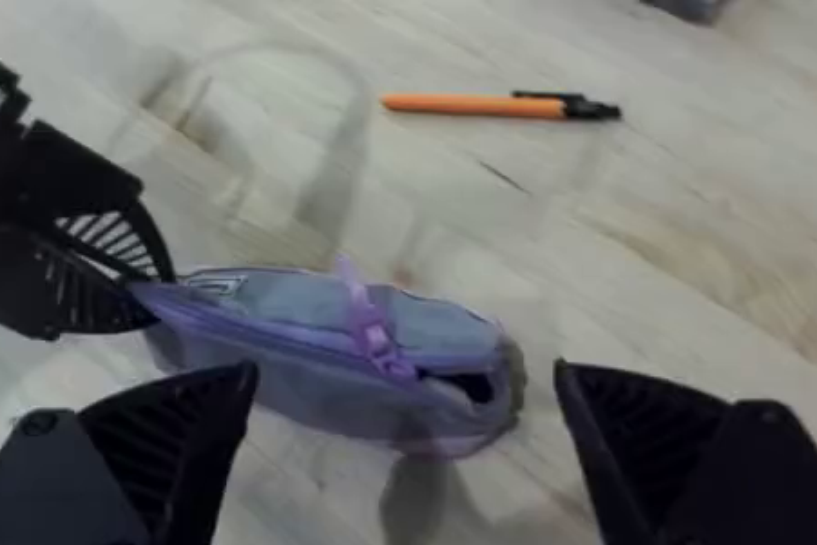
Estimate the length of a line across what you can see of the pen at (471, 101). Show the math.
Physical size ≈ 14.4 cm
Endpoints: (383, 98), (620, 108)
Apparent size = √((620 − 383)² + (108 − 98)²) = 237 px
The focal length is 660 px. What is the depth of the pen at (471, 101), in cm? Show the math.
Depth = focal length × physical size / apparent size = 660 × 14.4 / 237 = 40.1 cm
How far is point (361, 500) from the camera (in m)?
0.381
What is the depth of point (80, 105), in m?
0.485
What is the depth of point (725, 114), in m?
0.377
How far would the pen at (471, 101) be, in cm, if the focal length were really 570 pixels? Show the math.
Depth = focal length × physical size / apparent size = 570 × 14.4 / 237 = 34.6 cm
